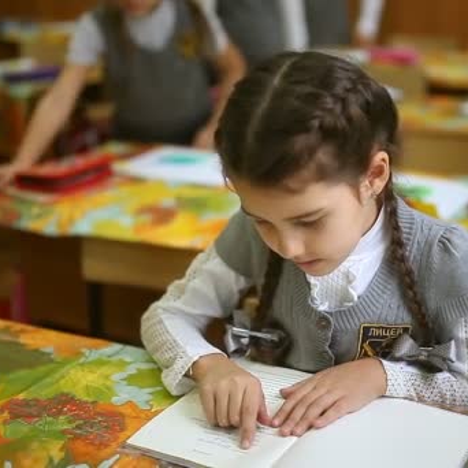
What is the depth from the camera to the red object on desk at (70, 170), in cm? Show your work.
Opposite edges: (16, 184), (112, 162)
True span parallel to the image plane ≈ 20.3 cm
Span in pixels = √((112 - 16)² + (184 - 162)²) = 98 px
Focal length ≈ 810 px
Depth = focal length × true span / span in pixels = 810 × 20.3 / 98 = 167.8 cm
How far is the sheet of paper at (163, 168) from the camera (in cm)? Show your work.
Opposite edges: (115, 165), (222, 176)
True span parallel to the image plane ≈ 24.7 cm
Span in pixels = √((222 - 115)² + (176 - 165)²) = 108 px
Depth = focal length × true span / span in pixels = 810 × 24.7 / 108 = 185.2 cm
